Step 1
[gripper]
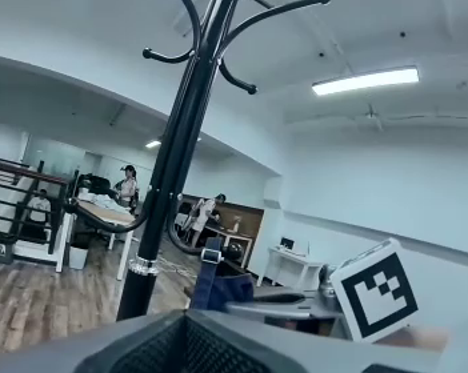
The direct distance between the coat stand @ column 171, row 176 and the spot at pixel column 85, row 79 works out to two hundred forty-five centimetres.
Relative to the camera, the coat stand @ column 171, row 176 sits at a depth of twenty-nine centimetres.
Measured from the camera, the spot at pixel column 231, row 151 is three hundred twenty-nine centimetres away.
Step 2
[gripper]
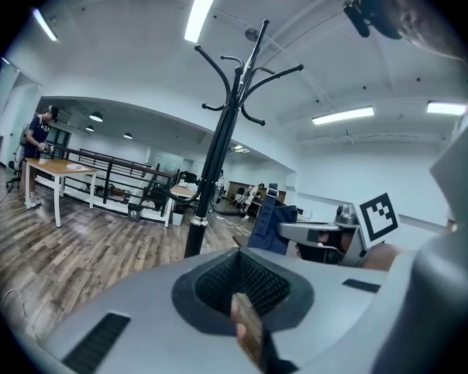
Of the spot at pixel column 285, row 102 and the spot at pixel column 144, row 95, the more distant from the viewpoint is the spot at pixel column 285, row 102.
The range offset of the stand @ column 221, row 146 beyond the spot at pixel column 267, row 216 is thirteen centimetres.
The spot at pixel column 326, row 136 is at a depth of two hundred fifty-five centimetres.
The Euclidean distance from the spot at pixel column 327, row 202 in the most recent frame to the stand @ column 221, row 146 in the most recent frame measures three hundred thirty-nine centimetres.
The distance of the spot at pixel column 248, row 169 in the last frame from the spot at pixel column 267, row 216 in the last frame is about four hundred eighty-two centimetres.
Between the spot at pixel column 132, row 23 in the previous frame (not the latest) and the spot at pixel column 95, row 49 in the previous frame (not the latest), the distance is sixty-two centimetres.
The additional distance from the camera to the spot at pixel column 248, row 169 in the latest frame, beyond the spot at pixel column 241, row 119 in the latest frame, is two hundred thirty-two centimetres.
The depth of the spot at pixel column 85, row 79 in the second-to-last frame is one hundred seventy-six centimetres.
